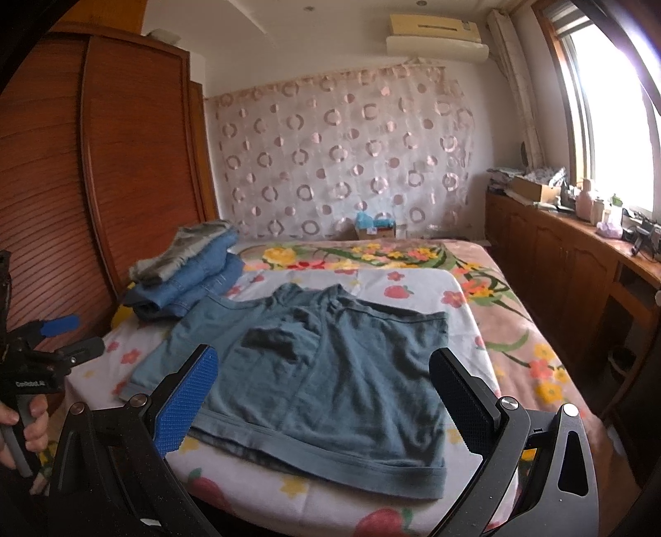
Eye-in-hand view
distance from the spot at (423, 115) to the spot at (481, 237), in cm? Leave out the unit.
116.9
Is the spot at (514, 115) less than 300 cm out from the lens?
Yes
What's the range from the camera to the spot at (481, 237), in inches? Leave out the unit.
76.6
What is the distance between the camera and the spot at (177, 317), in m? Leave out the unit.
0.393
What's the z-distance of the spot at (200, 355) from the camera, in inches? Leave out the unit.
3.7
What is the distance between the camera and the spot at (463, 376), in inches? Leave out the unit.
3.1
